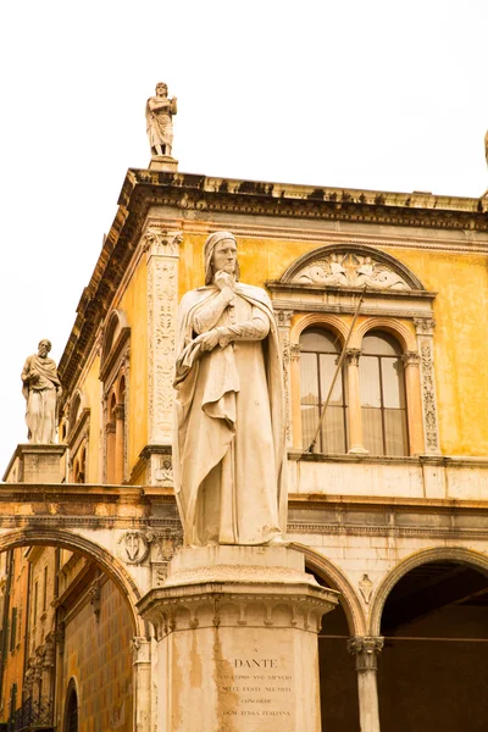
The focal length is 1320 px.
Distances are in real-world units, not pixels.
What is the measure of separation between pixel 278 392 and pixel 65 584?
24159 mm

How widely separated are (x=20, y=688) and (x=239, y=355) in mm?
32888

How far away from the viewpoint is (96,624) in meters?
26.6

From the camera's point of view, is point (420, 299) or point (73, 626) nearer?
point (420, 299)

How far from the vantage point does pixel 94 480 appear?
96.4 ft

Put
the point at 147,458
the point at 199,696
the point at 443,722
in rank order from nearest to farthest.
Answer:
the point at 199,696 < the point at 147,458 < the point at 443,722

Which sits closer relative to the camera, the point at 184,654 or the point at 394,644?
the point at 184,654

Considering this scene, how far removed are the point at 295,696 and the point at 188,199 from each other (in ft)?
54.6

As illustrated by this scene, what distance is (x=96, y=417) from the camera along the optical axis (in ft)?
95.3

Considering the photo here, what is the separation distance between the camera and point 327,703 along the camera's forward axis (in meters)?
25.8

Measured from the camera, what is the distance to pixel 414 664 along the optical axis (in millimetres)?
26703

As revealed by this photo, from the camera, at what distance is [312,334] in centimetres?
2341

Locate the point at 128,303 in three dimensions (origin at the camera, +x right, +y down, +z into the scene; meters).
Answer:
(-2.20, -1.20, 25.11)

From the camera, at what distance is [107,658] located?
24922 millimetres

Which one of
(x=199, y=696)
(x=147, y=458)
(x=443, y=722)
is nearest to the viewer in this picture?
(x=199, y=696)

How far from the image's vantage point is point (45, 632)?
112 ft

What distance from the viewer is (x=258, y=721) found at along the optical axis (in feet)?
23.4

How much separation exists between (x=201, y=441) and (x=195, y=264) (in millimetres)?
15356

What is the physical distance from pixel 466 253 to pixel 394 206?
63.7 inches

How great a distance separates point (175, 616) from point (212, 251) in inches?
91.5

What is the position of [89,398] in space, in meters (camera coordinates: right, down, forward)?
(-3.58, 0.75, 30.59)

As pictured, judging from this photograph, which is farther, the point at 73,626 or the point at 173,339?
the point at 73,626

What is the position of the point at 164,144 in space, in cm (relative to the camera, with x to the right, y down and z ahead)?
(-144, -398, 2370)
